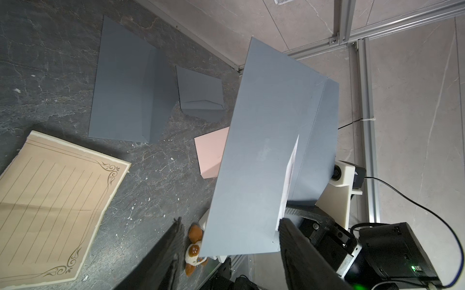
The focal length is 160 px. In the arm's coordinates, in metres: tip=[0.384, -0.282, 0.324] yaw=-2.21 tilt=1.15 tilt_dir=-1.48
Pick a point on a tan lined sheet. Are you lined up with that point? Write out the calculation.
Tan lined sheet: at (55, 196)
Going straight down, the gripper lands at: (60, 194)
Error right in the image ≈ -0.006 m
Error up in the image ≈ -0.002 m
Image right, in the arm's axes = (cos(yaw), sin(yaw)) = (cos(-2.21), sin(-2.21)) = (-0.597, -0.803)
Image up, in the arm's axes = (-sin(yaw), cos(yaw)) = (0.803, -0.597)
Move = error right × image right + error up × image up = -0.006 × (-0.597, -0.803) + (-0.002) × (0.803, -0.597) = (0.002, 0.006) m
Target = tip + move = (0.384, -0.282) + (0.002, 0.006) = (0.386, -0.276) m
Distance to move = √(0.002² + 0.006²) = 0.006 m
Lined up (within 0.02 m)? 0.006 < 0.02, so yes
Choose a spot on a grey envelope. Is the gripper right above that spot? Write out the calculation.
Grey envelope: at (264, 150)
Going straight down, the gripper lands at: (60, 194)
Error right in the image ≈ 0.082 m
Error up in the image ≈ 0.054 m
Image right, in the arm's axes = (cos(yaw), sin(yaw)) = (cos(-2.21), sin(-2.21)) = (-0.597, -0.803)
Image up, in the arm's axes = (-sin(yaw), cos(yaw)) = (0.803, -0.597)
Move = error right × image right + error up × image up = 0.082 × (-0.597, -0.803) + 0.054 × (0.803, -0.597) = (-0.006, -0.098) m
Target = tip + move = (0.384, -0.282) + (-0.006, -0.098) = (0.378, -0.380) m
Distance to move = √((-0.006)² + (-0.098)²) = 0.098 m
Lined up (within 0.02 m)? 0.098 ≥ 0.02, so no
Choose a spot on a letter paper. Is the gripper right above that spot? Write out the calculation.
Letter paper: at (290, 173)
Going straight down, the gripper lands at: (60, 194)
Error right in the image ≈ 0.122 m
Error up in the image ≈ 0.030 m
Image right, in the arm's axes = (cos(yaw), sin(yaw)) = (cos(-2.21), sin(-2.21)) = (-0.597, -0.803)
Image up, in the arm's axes = (-sin(yaw), cos(yaw)) = (0.803, -0.597)
Move = error right × image right + error up × image up = 0.122 × (-0.597, -0.803) + 0.030 × (0.803, -0.597) = (-0.049, -0.116) m
Target = tip + move = (0.384, -0.282) + (-0.049, -0.116) = (0.335, -0.398) m
Distance to move = √((-0.049)² + (-0.116)²) = 0.126 m
Lined up (within 0.02 m)? 0.126 ≥ 0.02, so no
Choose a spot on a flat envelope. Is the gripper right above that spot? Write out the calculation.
Flat envelope: at (126, 92)
Going straight down, the gripper lands at: (60, 194)
Error right in the image ≈ 0.069 m
Error up in the image ≈ 0.184 m
Image right, in the arm's axes = (cos(yaw), sin(yaw)) = (cos(-2.21), sin(-2.21)) = (-0.597, -0.803)
Image up, in the arm's axes = (-sin(yaw), cos(yaw)) = (0.803, -0.597)
Move = error right × image right + error up × image up = 0.069 × (-0.597, -0.803) + 0.184 × (0.803, -0.597) = (0.107, -0.165) m
Target = tip + move = (0.384, -0.282) + (0.107, -0.165) = (0.491, -0.447) m
Distance to move = √(0.107² + (-0.165)²) = 0.197 m
Lined up (within 0.02 m)? 0.197 ≥ 0.02, so no
